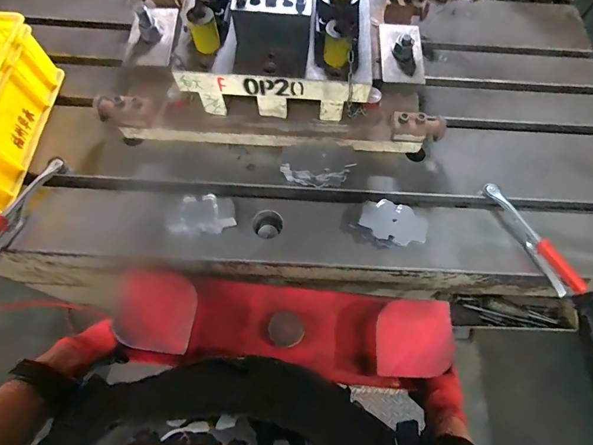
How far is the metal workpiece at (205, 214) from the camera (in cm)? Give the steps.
Opposite edges: (166, 216), (235, 215)
True span ≈ 11.4 cm
Span in the image = √((235 - 166)² + (216 - 215)²) = 69 px
Focal length ≈ 350 px
Depth = focal length × true span / span in the image = 350 × 11.4 / 69 = 57.8 cm
